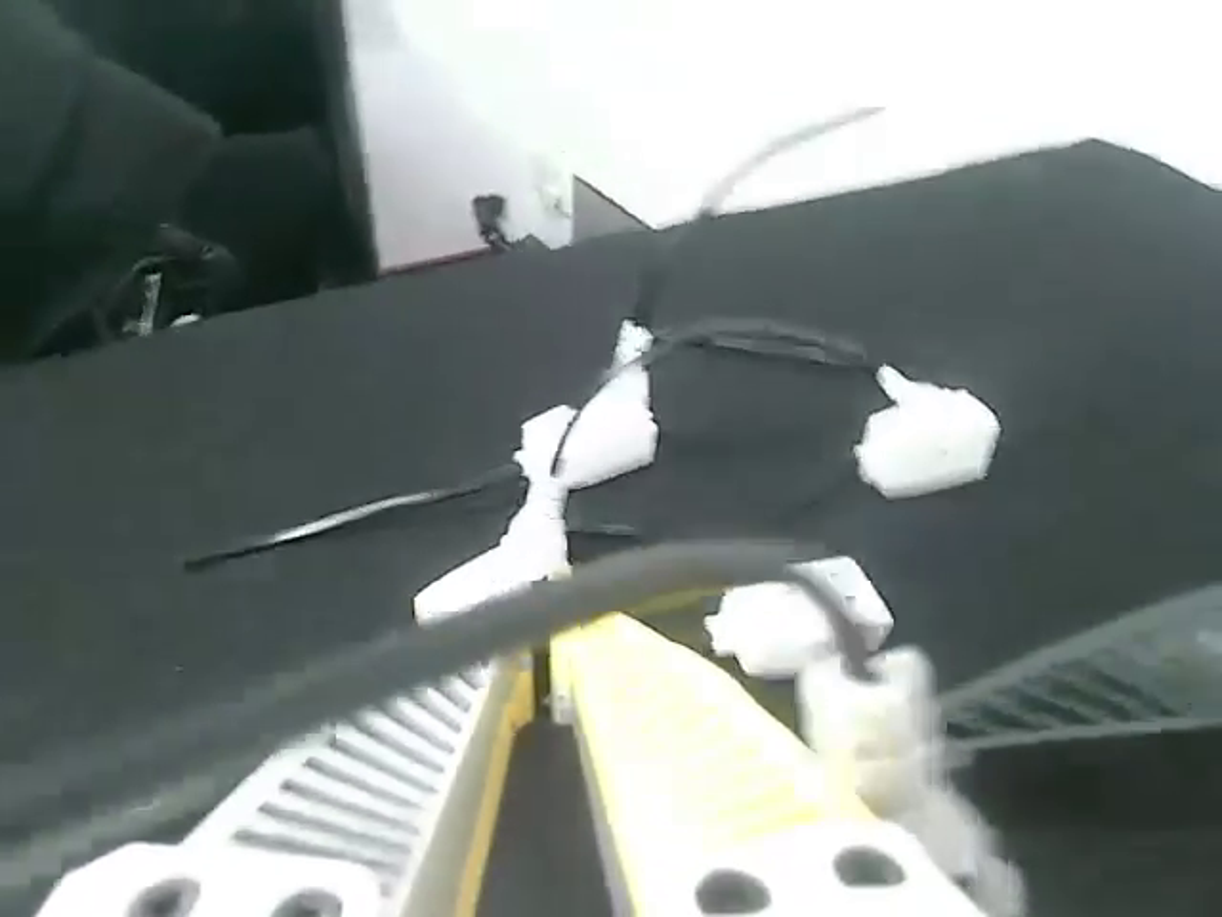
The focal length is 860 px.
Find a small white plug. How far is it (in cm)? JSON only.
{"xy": [927, 444], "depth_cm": 34.0}
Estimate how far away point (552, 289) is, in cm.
47.5
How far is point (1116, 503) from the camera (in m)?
0.344
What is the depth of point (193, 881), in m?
0.070
